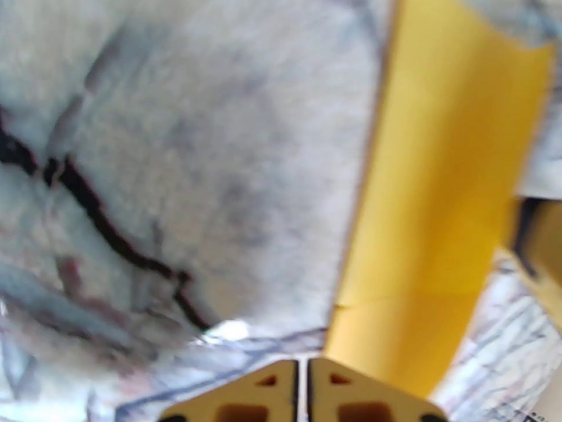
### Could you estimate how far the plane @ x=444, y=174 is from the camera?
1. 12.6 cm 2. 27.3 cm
1. 12.6 cm

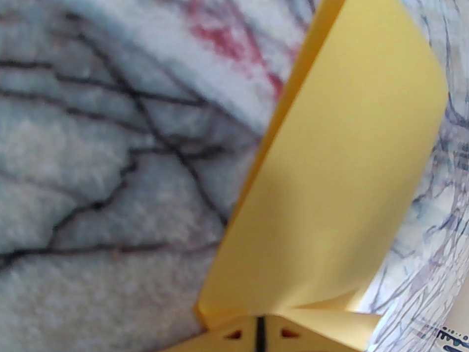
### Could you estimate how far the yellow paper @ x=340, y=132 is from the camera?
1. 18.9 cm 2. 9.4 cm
2. 9.4 cm

